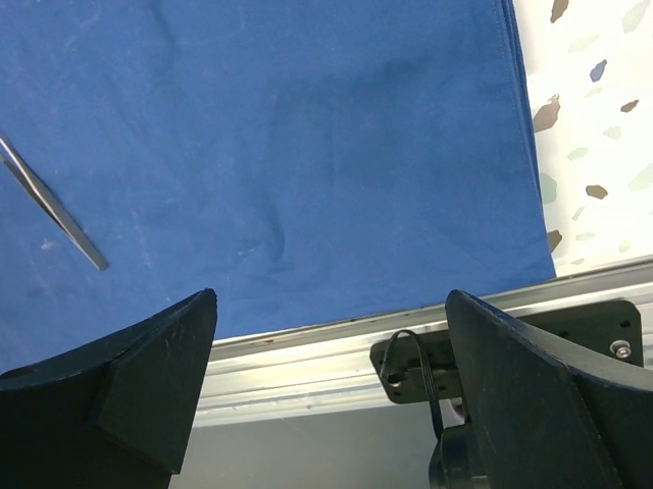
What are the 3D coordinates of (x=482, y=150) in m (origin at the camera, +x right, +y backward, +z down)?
(0.085, -0.231, -0.058)

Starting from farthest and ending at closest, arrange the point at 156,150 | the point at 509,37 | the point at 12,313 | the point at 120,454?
1. the point at 12,313
2. the point at 156,150
3. the point at 509,37
4. the point at 120,454

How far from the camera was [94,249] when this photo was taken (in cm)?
33.6

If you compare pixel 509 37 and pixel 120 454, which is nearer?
pixel 120 454

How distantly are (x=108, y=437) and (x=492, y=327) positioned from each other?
0.093 meters

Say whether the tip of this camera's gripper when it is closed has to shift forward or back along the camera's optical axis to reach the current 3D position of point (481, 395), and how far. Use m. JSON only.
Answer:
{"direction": "back", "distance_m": 0.034}

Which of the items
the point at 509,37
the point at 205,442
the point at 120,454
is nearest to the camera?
the point at 120,454

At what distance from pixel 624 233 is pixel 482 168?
0.112 meters

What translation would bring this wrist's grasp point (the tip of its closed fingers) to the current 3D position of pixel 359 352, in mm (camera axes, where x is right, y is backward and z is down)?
(24, -207, 73)

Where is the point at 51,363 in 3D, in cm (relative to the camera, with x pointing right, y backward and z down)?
(-5.8, -8.1, 2.3)

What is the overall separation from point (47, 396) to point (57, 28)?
27.3 centimetres

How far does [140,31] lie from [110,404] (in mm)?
238

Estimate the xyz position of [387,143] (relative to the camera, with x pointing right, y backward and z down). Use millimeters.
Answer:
(32, -248, -67)

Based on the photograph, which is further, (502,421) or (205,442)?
(205,442)

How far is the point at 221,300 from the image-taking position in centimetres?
34.1

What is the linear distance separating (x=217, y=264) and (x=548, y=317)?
258 millimetres

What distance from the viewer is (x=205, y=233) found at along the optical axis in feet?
1.003

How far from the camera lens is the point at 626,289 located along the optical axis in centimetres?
27.9

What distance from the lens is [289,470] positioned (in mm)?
475

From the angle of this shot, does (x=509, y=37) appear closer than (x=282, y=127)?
Yes

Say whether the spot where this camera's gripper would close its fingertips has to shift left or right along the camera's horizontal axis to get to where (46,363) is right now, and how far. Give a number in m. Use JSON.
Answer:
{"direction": "left", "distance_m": 0.058}

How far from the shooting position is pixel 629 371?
0.239ft

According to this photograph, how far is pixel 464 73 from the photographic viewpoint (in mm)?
215

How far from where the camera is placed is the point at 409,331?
1.080ft

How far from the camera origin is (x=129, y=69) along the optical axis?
0.249 m

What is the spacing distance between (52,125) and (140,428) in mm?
272

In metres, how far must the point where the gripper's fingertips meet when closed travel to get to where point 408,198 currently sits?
0.133
